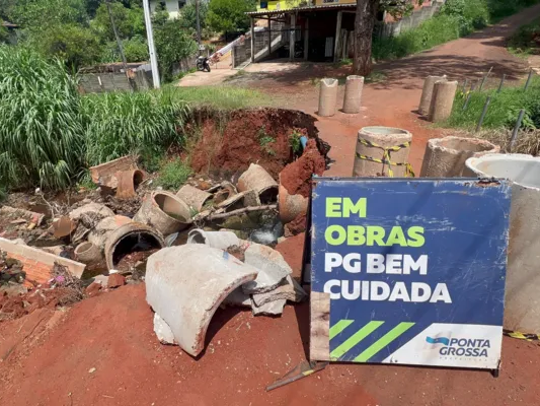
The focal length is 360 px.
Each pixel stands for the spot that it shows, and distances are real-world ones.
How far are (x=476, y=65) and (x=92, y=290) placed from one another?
1809 centimetres

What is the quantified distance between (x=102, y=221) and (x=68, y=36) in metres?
24.4

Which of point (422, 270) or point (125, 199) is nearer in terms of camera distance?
point (422, 270)

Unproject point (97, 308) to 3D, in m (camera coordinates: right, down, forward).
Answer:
(-1.83, 1.11, 3.70)

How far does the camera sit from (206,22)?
36.2m

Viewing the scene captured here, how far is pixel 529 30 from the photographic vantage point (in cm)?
2117

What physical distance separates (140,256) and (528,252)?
5.25 metres

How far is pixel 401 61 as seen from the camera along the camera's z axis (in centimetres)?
1867

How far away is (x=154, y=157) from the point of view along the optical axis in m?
9.07

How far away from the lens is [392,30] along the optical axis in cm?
2304

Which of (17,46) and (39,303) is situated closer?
(39,303)

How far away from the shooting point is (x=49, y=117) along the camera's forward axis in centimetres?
743

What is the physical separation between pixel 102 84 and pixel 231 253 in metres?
14.9

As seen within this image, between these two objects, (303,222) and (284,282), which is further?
(303,222)

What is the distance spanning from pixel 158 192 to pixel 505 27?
98.4 ft

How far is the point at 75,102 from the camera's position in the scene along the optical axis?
326 inches

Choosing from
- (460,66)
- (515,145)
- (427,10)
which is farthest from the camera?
(427,10)

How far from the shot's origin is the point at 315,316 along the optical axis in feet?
9.54

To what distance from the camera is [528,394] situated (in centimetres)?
277

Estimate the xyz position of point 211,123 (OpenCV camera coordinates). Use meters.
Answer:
(-1.56, -2.08, 9.37)

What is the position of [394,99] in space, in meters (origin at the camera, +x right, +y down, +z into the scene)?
(4.06, -3.39, 12.30)

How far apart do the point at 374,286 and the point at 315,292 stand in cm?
45

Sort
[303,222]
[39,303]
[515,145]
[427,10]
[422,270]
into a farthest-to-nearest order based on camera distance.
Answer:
[427,10] → [515,145] → [303,222] → [39,303] → [422,270]
